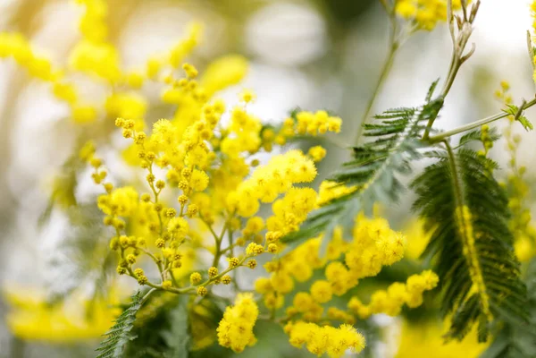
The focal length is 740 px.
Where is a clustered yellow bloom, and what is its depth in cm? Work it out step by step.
Position in the image: (205, 198)
Edge pixels: (168, 80), (254, 340)
Size in the image = √((254 − 168)² + (340 − 80)²) = 274 px
Actual size ≈ 8.9 cm
Distance = focal length × actual size / size in the image = 740 × 8.9 / 274 = 24.0 cm
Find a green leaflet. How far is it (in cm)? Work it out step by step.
Position in the image: (470, 242)
Edge pixels: (448, 147), (484, 340)
Size in the image = √((484 − 448)² + (340 − 147)²) = 196 px
Actual size ≈ 6.2 cm
Distance = focal length × actual size / size in the image = 740 × 6.2 / 196 = 23.4 cm
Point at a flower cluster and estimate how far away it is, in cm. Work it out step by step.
Position in the image: (339, 280)
Edge pixels: (265, 305), (430, 271)
Size in the image = √((430 − 265)² + (305 − 271)²) = 168 px
Actual size ≈ 5.6 cm
Distance = focal length × actual size / size in the image = 740 × 5.6 / 168 = 24.7 cm
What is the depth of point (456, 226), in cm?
23.7
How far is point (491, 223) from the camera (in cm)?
23.4
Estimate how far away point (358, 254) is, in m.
0.237
